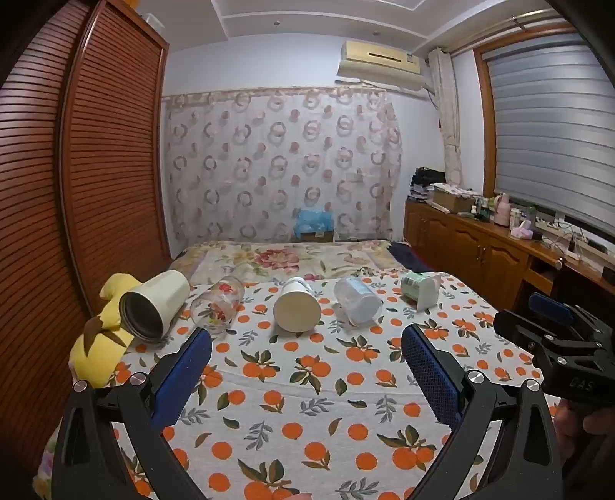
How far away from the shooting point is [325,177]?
84.41 inches

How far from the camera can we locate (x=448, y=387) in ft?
0.201

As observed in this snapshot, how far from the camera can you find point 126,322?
29.1 centimetres

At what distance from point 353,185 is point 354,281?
197.0cm

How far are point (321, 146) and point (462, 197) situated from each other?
1.330 m

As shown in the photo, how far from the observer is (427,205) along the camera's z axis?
6.389 feet

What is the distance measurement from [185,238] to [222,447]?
2339mm

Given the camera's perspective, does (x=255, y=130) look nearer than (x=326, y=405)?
No

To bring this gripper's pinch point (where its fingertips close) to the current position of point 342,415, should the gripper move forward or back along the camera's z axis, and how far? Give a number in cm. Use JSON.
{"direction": "forward", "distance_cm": 8.5}

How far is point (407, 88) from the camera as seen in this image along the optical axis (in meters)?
1.805

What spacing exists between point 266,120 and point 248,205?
84.1cm

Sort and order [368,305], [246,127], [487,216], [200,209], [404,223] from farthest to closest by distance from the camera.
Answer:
[404,223], [200,209], [246,127], [487,216], [368,305]

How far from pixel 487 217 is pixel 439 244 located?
1.605 feet

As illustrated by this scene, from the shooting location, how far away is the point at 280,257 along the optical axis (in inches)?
54.06

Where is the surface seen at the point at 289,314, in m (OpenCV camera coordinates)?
(-0.026, 0.077, 0.342)

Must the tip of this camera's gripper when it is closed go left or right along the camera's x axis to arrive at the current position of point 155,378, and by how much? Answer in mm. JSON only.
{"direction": "left", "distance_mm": 52}

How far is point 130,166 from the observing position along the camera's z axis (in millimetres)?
821

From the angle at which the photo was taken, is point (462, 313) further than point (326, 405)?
Yes

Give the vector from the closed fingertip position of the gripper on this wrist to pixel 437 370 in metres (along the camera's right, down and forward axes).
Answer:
(0.048, 0.005, -0.060)

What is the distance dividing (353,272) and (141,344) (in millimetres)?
1018

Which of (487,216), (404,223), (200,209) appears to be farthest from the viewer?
(404,223)

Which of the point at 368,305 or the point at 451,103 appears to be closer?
the point at 368,305

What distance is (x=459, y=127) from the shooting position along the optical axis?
5.526 ft

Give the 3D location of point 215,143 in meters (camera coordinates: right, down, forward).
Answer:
(-0.862, -1.098, 1.888)

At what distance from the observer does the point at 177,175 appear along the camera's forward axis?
1.933 metres

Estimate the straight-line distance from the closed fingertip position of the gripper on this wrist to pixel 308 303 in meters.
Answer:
0.211

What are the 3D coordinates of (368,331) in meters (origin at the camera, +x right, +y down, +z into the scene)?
(0.096, 0.109, 0.351)
